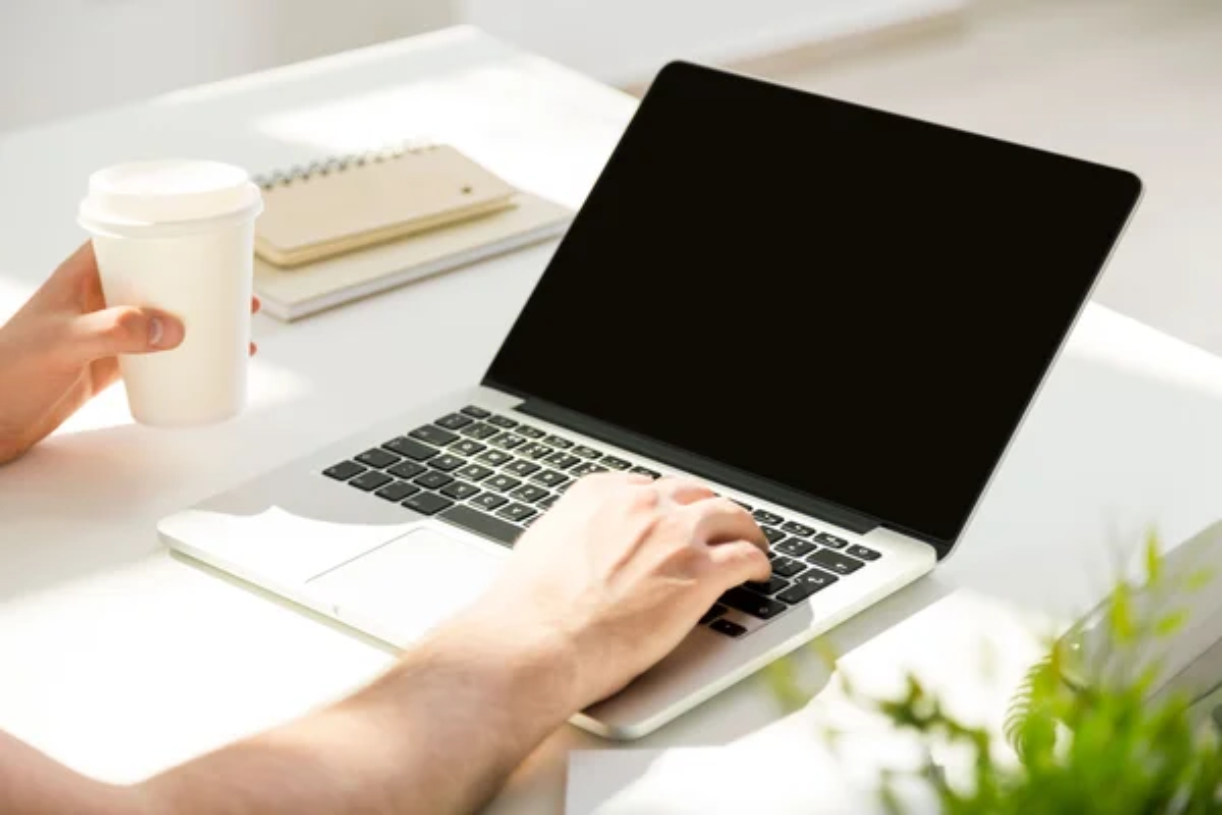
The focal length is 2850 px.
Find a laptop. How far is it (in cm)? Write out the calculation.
Location: (721, 379)
Edges: (257, 583), (1137, 184)
Span in the image = sqrt((1137 - 257)**2 + (583 - 184)**2) = 966 px
Physical span ~ 50.1 cm
Distance = focal length * physical span / span in the image = 2850 * 50.1 / 966 = 147.8 cm
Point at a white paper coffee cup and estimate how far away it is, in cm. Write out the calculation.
Location: (180, 278)
Edges: (163, 161), (200, 422)
Span in the image = sqrt((200 - 163)**2 + (422 - 161)**2) = 264 px
Physical span ~ 13.6 cm
Distance = focal length * physical span / span in the image = 2850 * 13.6 / 264 = 146.8 cm
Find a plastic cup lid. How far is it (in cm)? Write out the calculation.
Location: (168, 194)
Edges: (82, 202), (257, 188)
Span in the image = sqrt((257 - 82)**2 + (202 - 188)**2) = 176 px
Physical span ~ 9.0 cm
Distance = focal length * physical span / span in the image = 2850 * 9.0 / 176 = 145.7 cm
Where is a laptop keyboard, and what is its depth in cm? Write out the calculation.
Location: (540, 471)
Edges: (328, 467), (858, 569)
Span in the image = sqrt((858 - 328)**2 + (569 - 467)**2) = 540 px
Physical span ~ 27.6 cm
Distance = focal length * physical span / span in the image = 2850 * 27.6 / 540 = 145.7 cm
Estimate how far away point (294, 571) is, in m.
1.383
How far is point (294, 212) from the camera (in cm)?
180.4
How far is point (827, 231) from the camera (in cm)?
152.3
